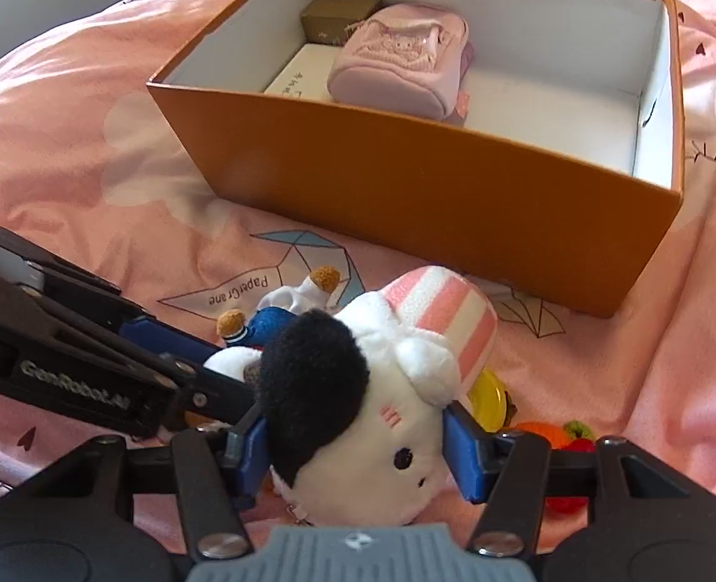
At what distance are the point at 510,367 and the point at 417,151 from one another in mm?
125

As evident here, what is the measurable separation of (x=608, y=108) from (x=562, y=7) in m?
0.09

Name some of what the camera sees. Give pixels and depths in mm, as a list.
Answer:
- white bunny plush (370, 414): 112 mm
- orange box (432, 188): 224 mm

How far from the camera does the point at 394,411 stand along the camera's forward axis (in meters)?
0.11

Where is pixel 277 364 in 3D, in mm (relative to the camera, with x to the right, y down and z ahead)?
(-20, 18, 115)

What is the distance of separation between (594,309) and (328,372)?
19.7 centimetres

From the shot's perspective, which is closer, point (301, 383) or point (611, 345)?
point (301, 383)

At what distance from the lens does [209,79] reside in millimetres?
302

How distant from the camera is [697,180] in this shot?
27.8 cm

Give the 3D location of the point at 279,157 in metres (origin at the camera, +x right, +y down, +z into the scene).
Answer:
(-0.045, -0.076, 0.260)

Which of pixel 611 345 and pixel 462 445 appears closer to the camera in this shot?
pixel 462 445

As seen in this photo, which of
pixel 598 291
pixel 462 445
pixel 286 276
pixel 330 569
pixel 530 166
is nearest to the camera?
pixel 330 569

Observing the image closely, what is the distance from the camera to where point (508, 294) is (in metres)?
0.27

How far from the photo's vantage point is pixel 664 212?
0.16 meters

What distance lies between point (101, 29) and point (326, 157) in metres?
0.29

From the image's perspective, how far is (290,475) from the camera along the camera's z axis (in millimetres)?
111

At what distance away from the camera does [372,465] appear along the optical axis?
0.11 meters

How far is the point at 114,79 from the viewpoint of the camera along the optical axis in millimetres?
322
